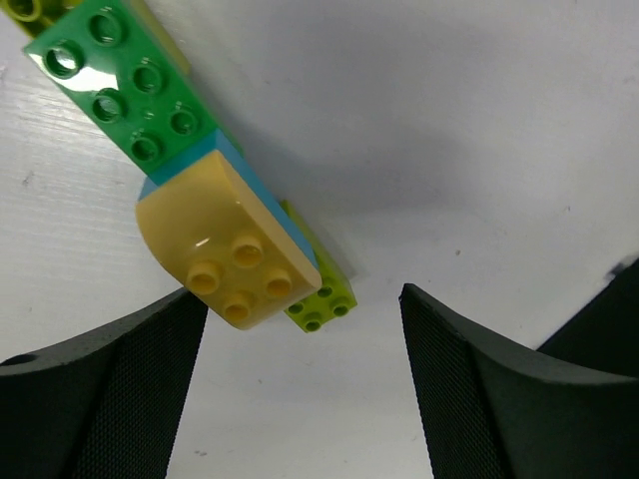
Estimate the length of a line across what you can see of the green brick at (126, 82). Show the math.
Real size ≈ 3.0 cm
Edges: (86, 114), (165, 52)
Apparent size = √((165 - 86)² + (114 - 52)²) = 100 px
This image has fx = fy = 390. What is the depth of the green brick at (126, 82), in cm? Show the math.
Depth = focal length · real size / apparent size = 390 · 3.0 / 100 = 11.7 cm
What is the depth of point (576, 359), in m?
0.25
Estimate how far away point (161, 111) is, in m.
0.12
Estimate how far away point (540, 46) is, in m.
0.16
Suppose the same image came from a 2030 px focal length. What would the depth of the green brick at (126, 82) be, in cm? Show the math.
Depth = focal length · real size / apparent size = 2030 · 3.0 / 100 = 60.9 cm
